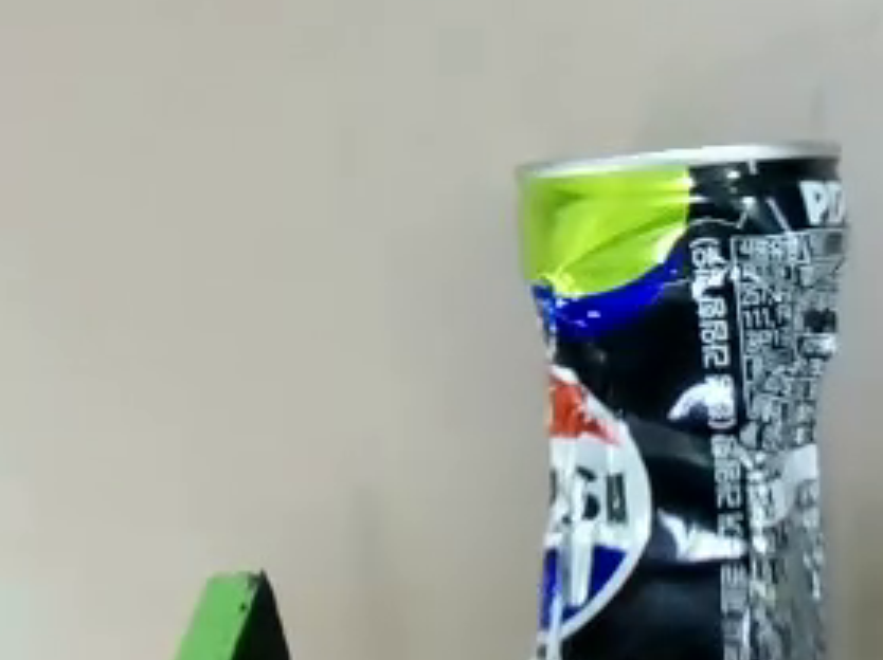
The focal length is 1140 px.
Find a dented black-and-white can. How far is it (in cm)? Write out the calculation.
Position in the image: (690, 496)
Edge pixels: (546, 504), (819, 497)
Size in the image = sqrt((819 - 546)^2 + (504 - 497)^2) = 273 px
Actual size: about 3.9 cm
Depth = focal length * actual size / size in the image = 1140 * 3.9 / 273 = 16.3 cm
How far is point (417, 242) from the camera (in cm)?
20.5
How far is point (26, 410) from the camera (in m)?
0.23
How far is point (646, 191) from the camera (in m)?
0.14
